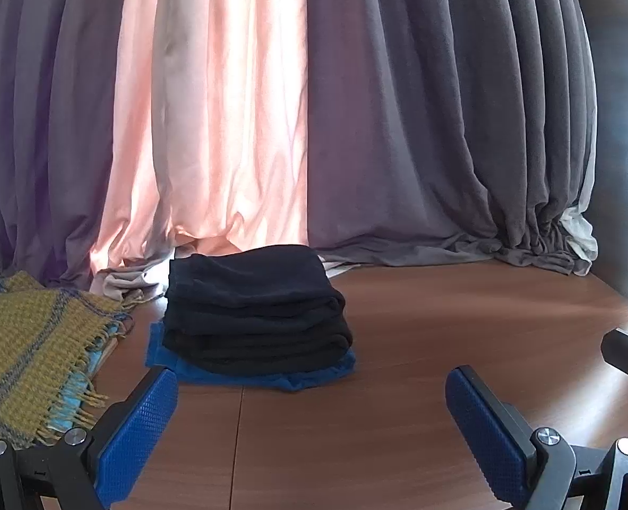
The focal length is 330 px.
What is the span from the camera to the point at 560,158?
1.916 ft

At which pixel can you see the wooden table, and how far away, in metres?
(395,424), 0.360 metres

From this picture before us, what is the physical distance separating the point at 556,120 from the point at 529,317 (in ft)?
1.51

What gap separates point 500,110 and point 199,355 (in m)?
0.76

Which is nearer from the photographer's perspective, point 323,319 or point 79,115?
point 323,319

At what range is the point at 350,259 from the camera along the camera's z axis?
0.77m

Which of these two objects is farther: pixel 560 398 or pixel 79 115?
pixel 79 115

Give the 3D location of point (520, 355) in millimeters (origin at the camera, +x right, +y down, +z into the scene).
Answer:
(338, 160, 439)

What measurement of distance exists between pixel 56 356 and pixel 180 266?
11.90 inches

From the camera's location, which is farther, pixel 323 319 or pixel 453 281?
pixel 453 281

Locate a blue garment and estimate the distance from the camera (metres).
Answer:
[315,375], 0.438 metres

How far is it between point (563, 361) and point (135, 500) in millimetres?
645

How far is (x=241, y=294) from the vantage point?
1.436 feet

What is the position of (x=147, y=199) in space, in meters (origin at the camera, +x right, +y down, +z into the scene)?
(-0.345, -0.118, 0.614)

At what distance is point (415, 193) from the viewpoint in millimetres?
693

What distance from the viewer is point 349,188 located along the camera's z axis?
67.7cm

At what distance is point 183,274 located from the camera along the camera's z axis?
0.44 m

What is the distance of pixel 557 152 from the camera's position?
584 millimetres

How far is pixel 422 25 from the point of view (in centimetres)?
53.2
